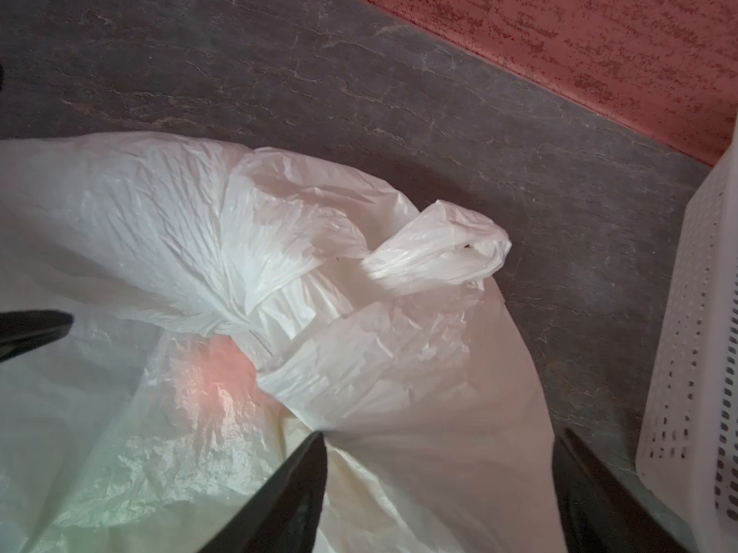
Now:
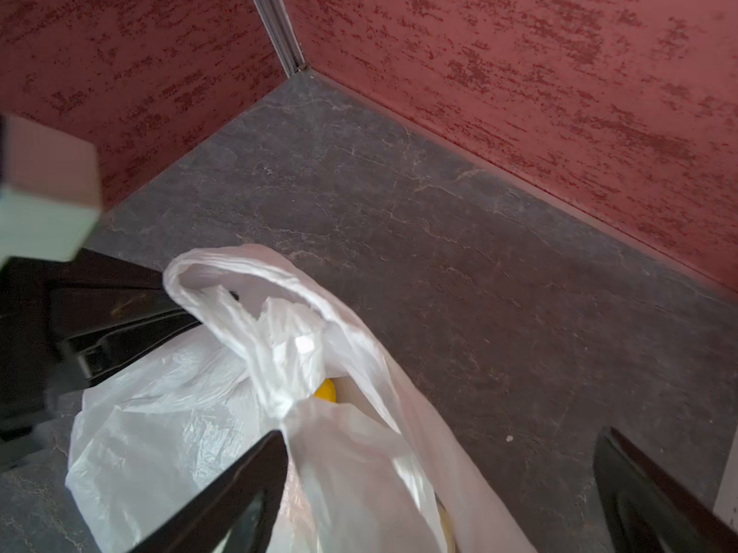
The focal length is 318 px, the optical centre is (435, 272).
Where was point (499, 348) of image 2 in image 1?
hidden
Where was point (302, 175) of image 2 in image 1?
[162, 27]
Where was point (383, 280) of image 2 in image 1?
[292, 146]
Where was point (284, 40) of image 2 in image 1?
out of view
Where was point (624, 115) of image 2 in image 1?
out of view
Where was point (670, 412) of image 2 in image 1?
[617, 249]
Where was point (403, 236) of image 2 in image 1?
[314, 97]
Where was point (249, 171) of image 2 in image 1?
[74, 20]
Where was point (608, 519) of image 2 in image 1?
on the gripper
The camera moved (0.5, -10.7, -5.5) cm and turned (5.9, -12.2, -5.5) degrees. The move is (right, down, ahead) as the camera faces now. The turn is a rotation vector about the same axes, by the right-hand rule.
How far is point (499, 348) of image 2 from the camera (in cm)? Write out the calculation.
In image 1: hidden, so can't triangulate
Depth by eye ~ 37.4 cm
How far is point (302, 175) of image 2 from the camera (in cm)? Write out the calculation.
In image 1: (162, 27)
Lens distortion: small, but non-square pixels can throw off triangulation
Depth by eye ~ 51.3 cm
